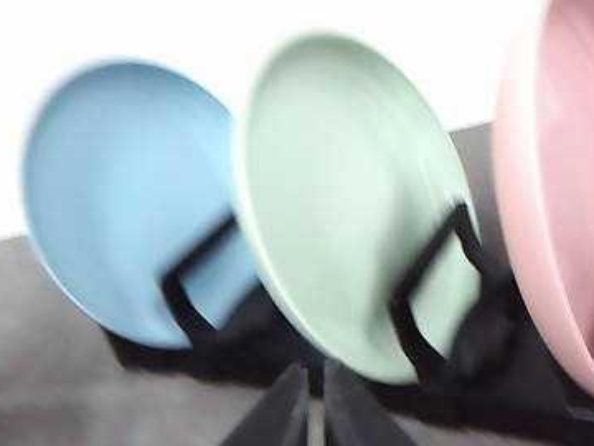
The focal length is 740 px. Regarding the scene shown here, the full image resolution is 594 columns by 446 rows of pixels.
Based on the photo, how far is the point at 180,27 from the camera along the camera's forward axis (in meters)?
0.727

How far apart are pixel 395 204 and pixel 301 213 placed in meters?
0.085

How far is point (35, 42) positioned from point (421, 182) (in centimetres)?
46.5

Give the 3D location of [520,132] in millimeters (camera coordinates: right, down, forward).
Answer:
(77, -31, 256)

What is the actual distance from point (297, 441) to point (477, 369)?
286 millimetres

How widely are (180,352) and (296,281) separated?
0.131 meters

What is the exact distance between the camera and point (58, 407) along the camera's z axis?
0.457m

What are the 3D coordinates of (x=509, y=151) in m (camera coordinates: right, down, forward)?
(0.075, -0.025, 0.263)

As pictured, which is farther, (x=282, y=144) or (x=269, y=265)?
(x=282, y=144)

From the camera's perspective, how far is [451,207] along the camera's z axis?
1.535 ft

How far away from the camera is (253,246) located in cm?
34.4

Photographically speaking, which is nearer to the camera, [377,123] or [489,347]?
[489,347]

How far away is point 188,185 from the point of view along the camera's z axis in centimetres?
53.2

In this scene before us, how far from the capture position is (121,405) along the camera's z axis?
1.450ft

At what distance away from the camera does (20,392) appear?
1.582 ft

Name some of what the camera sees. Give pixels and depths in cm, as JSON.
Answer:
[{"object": "pink plate", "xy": [588, 179], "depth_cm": 37.1}]

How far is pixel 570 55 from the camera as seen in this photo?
1.180ft

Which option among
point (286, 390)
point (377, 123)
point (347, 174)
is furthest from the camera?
point (377, 123)
